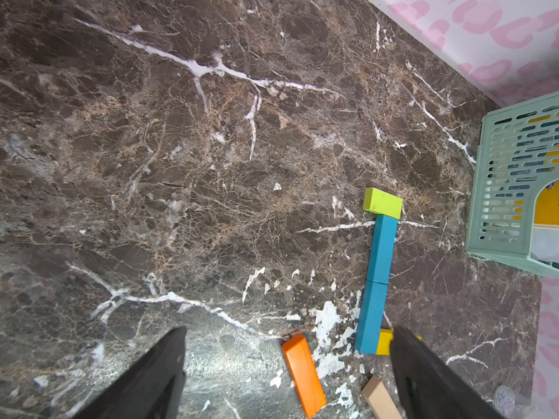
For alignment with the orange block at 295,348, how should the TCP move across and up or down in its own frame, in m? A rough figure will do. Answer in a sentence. To line the gripper up with the orange block at 295,348 in its own frame, it should move 0.01 m to the right and 0.18 m down.
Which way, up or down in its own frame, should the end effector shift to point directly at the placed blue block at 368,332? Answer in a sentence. In the gripper's frame, pointing straight at the placed blue block at 368,332 requires the gripper to move down.
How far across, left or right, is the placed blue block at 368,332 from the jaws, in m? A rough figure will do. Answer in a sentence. The left/right displacement of the placed blue block at 368,332 relative to the tool tip is 0.11 m to the right.
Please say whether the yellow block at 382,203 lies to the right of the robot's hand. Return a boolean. True
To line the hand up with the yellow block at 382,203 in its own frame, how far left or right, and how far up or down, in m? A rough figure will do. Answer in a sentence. The in-plane displacement from the gripper axis to the yellow block at 382,203 amounts to 0.13 m to the right and 0.05 m down.
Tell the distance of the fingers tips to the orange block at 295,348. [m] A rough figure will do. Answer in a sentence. The distance from the fingertips to the orange block at 295,348 is 0.21 m.
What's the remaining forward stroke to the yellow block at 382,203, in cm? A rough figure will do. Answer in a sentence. The axial distance from the jaws to the yellow block at 382,203 is 24 cm.
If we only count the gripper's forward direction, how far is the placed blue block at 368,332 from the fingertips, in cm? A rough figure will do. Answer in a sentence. The along-axis distance from the fingertips to the placed blue block at 368,332 works out to 15 cm.
